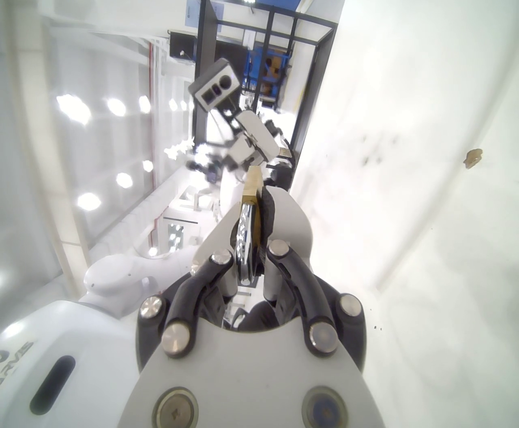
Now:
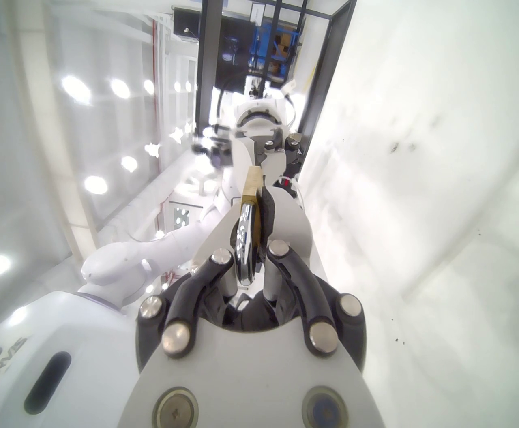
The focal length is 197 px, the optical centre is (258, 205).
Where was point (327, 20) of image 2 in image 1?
[313, 46]
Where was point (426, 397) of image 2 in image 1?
[402, 375]
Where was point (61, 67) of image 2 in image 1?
[58, 86]
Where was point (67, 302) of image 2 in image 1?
[70, 310]
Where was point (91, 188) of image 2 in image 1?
[84, 205]
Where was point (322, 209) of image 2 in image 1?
[311, 218]
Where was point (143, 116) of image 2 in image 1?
[138, 133]
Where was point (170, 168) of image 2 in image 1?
[165, 184]
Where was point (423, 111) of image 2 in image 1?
[386, 131]
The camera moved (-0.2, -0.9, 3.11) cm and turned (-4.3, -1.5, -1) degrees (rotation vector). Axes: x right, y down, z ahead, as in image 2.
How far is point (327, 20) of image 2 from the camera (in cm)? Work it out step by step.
Match in image 1: (313, 46)
Lens distortion: too large to triangulate
Estimated depth ≈ 108.6 cm
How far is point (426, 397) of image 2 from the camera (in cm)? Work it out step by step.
Match in image 1: (402, 375)
Lens distortion: too large to triangulate
Estimated depth ≈ 12.7 cm
